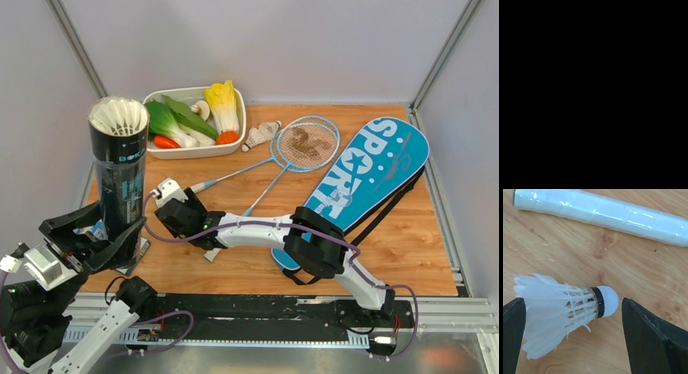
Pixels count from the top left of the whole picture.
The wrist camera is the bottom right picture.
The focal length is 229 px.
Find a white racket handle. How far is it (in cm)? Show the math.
Position in the image: (606, 210)
Opposite edges: (602, 227), (611, 198)
Apparent size = √((611 - 602)² + (227 - 198)²) = 30 px
True size ≈ 2.5 cm
Distance = focal length × true size / apparent size = 229 × 2.5 / 30 = 19.1 cm
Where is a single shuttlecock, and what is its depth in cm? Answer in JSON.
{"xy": [563, 310], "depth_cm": 15.9}
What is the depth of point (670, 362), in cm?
7.3
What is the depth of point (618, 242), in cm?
21.5
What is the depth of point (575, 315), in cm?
16.3
